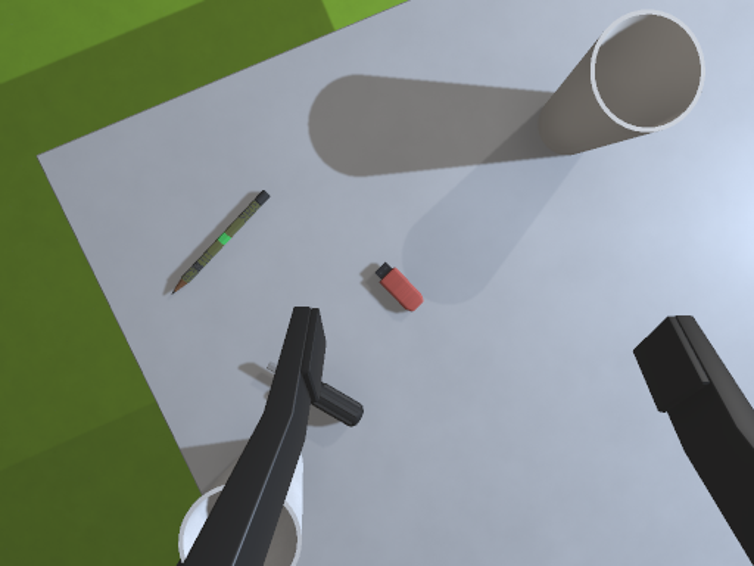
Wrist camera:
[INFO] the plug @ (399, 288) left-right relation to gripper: Left
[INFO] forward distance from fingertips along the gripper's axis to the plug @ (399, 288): 6.1 inches
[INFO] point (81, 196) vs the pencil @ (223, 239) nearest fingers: The pencil @ (223, 239)
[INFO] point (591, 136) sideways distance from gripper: Right 4.9 inches
